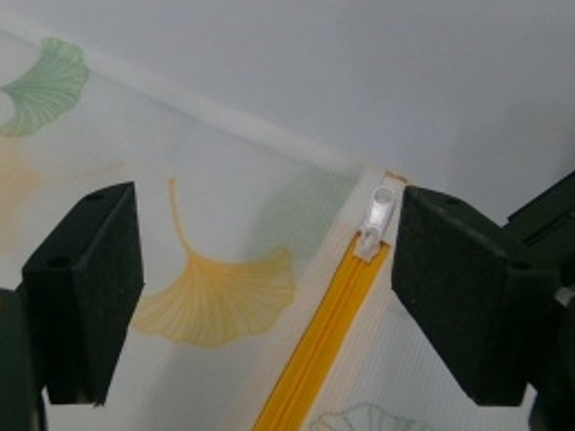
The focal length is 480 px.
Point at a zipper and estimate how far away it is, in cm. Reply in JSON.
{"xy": [297, 390], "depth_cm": 13.8}
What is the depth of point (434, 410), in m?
0.138
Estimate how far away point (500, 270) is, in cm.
7.4
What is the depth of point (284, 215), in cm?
16.7
